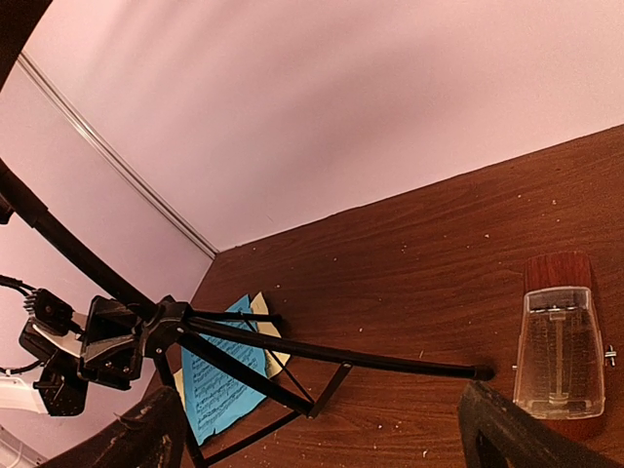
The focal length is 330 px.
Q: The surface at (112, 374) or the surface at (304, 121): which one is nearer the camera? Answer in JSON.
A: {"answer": "surface at (112, 374)"}
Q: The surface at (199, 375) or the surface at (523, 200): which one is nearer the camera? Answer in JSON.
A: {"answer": "surface at (523, 200)"}
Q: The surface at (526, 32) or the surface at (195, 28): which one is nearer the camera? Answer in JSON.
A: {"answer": "surface at (526, 32)"}
